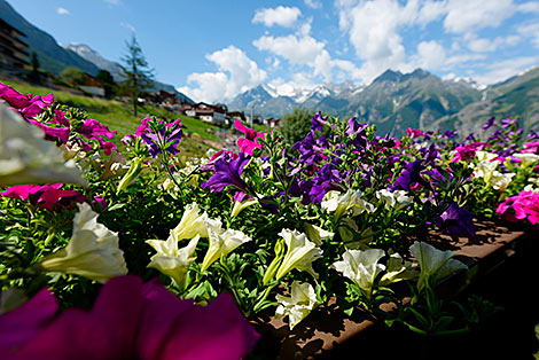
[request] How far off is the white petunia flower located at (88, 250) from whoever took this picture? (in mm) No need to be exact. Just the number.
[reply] 214
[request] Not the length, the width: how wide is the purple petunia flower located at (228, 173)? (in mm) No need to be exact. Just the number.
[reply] 51
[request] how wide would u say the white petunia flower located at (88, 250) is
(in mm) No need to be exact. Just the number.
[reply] 57
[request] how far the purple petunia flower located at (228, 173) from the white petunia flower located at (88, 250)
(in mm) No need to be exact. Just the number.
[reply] 200
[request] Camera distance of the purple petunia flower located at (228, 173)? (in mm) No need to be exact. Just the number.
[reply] 392
